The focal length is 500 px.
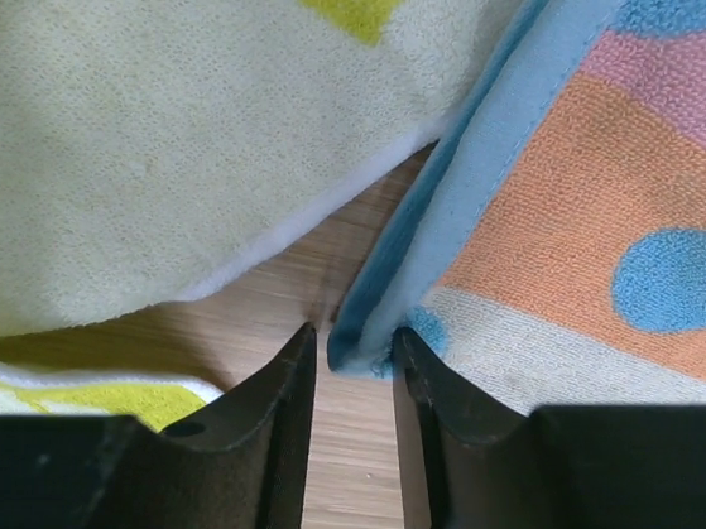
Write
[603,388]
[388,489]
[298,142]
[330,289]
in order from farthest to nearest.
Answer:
1. [388,489]
2. [603,388]
3. [330,289]
4. [298,142]

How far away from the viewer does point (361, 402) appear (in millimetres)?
170

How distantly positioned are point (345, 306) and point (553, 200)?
62 millimetres

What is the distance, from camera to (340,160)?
11.7 centimetres

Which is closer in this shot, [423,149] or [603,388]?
[423,149]

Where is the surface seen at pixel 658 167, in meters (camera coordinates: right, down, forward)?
(0.076, -0.024, 0.120)

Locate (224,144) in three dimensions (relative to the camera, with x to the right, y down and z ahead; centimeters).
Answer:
(-2.9, -2.7, 11.4)

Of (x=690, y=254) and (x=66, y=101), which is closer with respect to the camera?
(x=66, y=101)

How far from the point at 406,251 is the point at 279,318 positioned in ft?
0.149

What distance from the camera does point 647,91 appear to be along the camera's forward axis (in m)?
0.109

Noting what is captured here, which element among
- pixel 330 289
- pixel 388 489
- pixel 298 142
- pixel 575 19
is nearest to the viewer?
pixel 575 19

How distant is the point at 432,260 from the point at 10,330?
0.098m

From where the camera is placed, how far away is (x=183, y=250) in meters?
0.109

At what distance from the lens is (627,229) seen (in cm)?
13.0

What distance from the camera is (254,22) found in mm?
101

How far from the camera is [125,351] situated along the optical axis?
0.152m

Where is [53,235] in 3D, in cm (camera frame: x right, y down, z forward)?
(-6.5, -0.6, 10.9)

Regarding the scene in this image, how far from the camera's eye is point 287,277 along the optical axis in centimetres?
13.9

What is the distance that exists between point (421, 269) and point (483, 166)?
0.030m

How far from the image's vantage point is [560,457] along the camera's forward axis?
0.034 m

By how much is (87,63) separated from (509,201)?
0.327 ft

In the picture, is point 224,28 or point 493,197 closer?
point 224,28
